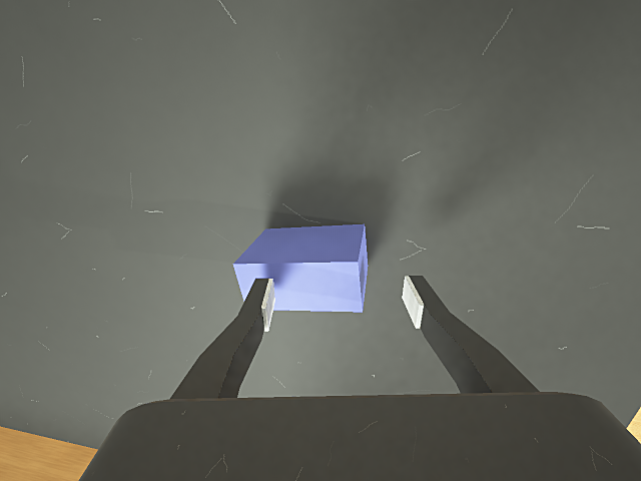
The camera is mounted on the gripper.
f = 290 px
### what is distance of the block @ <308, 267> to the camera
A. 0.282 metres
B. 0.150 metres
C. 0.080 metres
B. 0.150 metres

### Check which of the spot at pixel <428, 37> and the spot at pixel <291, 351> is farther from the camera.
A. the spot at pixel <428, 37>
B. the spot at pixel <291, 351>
B. the spot at pixel <291, 351>

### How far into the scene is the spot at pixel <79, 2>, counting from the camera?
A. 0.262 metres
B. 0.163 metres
B. 0.163 metres

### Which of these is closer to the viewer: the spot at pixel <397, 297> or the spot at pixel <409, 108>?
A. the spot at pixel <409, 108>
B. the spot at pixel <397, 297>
A. the spot at pixel <409, 108>

